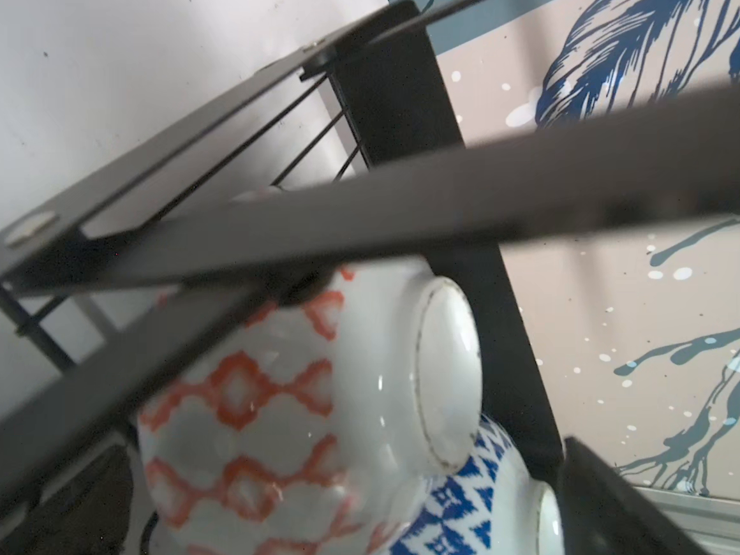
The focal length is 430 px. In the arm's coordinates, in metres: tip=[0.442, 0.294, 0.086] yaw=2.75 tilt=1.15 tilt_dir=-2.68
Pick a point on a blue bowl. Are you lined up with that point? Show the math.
Blue bowl: pixel (454, 544)
Where the gripper would land, going straight down: (160, 434)
Offset right in the picture ≈ 0.075 m
Offset up in the picture ≈ -0.035 m
Picture right, in the arm's axes = (cos(yaw), sin(yaw)) = (cos(2.75), sin(2.75)) = (-0.924, 0.382)
Picture up, in the arm's axes = (-sin(yaw), cos(yaw)) = (-0.382, -0.924)
Move = offset right * picture right + offset up * picture up = 0.075 * (-0.924, 0.382) + (-0.035) * (-0.382, -0.924) = (-0.056, 0.061) m
Target = tip + move = (0.442, 0.294) + (-0.056, 0.061) = (0.386, 0.355) m
Length of the move = sqrt((-0.056)^2 + 0.061^2) = 0.083 m
Lined up (within 0.02 m)? 0.083 >= 0.02, so no
